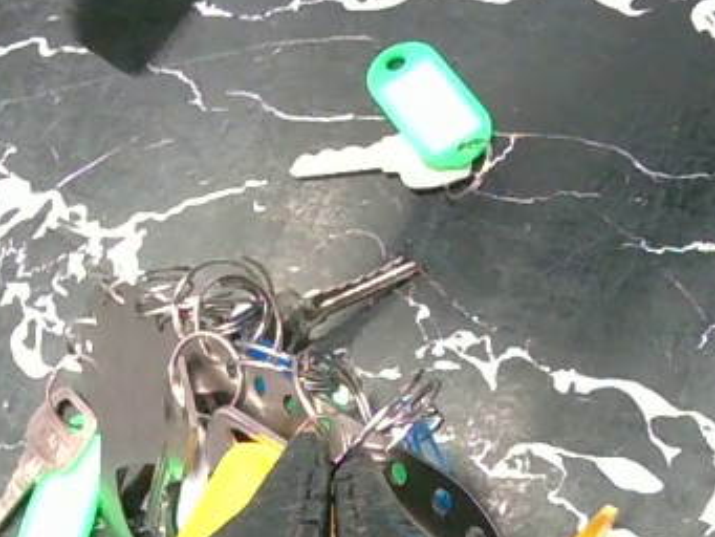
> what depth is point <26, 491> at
9.7 inches
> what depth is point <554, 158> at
9.7 inches
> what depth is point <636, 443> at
8.2 inches
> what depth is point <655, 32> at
10.0 inches
